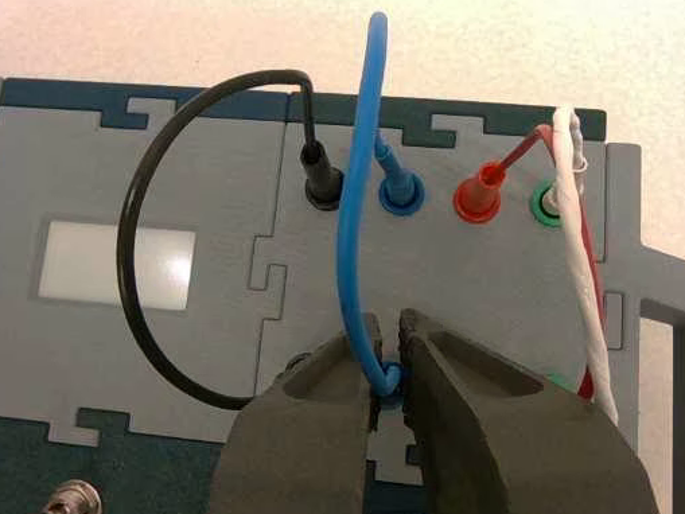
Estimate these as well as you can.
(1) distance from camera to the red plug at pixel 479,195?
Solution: The red plug at pixel 479,195 lies at roughly 15.3 centimetres from the camera.
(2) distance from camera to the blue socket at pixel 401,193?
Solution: The blue socket at pixel 401,193 lies at roughly 16.4 centimetres from the camera.
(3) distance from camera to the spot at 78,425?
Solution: The spot at 78,425 lies at roughly 17.5 centimetres from the camera.
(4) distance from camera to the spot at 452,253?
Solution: The spot at 452,253 lies at roughly 17.0 centimetres from the camera.
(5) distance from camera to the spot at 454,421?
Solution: The spot at 454,421 lies at roughly 9.3 centimetres from the camera.
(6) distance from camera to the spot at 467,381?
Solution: The spot at 467,381 lies at roughly 9.7 centimetres from the camera.
